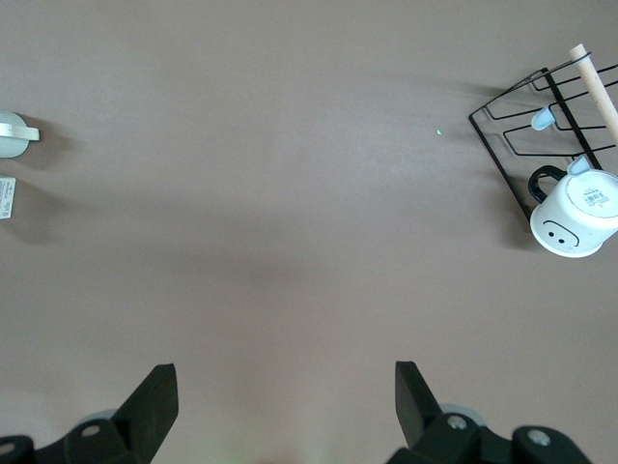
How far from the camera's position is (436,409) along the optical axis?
0.379 feet

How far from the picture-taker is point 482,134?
0.586 m

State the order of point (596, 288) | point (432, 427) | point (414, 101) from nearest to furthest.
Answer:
point (432, 427), point (414, 101), point (596, 288)

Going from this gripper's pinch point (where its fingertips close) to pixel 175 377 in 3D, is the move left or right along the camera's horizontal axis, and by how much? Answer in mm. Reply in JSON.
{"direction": "left", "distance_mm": 45}

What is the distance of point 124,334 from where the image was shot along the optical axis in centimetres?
67.5

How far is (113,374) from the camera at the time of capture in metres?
0.692

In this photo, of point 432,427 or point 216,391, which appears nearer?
point 432,427

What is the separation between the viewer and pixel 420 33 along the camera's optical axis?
1.853ft

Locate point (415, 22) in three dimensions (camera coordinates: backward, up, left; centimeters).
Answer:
(-56.2, 32.0, -15.8)

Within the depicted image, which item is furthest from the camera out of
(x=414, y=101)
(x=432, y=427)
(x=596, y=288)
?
(x=596, y=288)

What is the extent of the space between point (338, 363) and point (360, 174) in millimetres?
337

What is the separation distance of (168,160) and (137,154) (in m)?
0.053

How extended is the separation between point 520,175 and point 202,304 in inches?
22.68

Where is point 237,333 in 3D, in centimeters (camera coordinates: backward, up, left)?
(-66.6, -17.9, 13.3)

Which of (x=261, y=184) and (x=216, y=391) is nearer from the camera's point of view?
(x=261, y=184)

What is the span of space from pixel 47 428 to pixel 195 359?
13.38 inches

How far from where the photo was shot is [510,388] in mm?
663

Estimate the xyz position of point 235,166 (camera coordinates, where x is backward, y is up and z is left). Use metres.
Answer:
(-0.613, 0.109, 0.125)

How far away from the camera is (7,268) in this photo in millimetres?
659

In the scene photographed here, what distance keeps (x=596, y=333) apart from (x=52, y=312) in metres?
0.962

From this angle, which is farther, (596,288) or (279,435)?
(279,435)

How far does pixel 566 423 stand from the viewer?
671 mm

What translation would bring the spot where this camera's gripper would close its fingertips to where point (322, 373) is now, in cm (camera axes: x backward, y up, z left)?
(-51.0, -19.3, -3.0)

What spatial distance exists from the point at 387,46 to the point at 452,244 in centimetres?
33.0

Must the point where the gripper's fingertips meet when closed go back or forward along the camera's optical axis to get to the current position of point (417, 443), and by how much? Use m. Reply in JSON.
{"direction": "back", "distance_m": 0.068}

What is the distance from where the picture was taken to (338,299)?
647 millimetres

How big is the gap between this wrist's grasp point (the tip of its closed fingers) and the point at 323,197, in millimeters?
469
